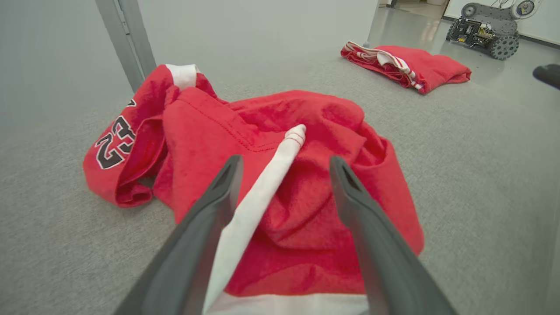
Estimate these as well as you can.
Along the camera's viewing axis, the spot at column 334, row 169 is 95 mm out.
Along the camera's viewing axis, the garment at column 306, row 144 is 142 mm out.
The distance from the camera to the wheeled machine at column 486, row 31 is 1730 mm.
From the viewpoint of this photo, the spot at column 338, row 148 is 129 mm away.
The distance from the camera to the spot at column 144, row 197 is 156 mm.
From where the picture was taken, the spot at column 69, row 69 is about 451 mm away.
